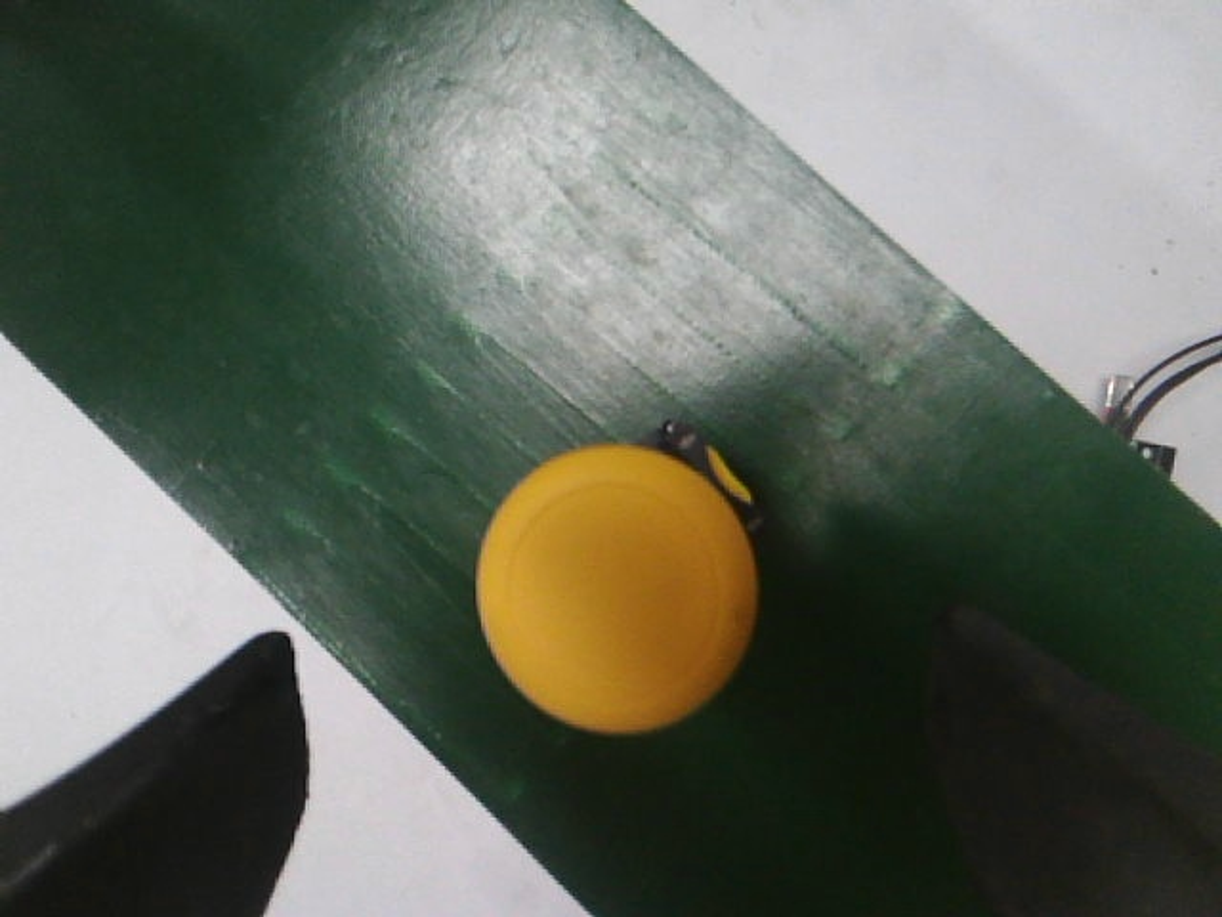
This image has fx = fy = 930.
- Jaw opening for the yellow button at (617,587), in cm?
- It's about 4.0 cm across.
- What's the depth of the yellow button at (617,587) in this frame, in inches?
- Somewhere near 5.1 in.
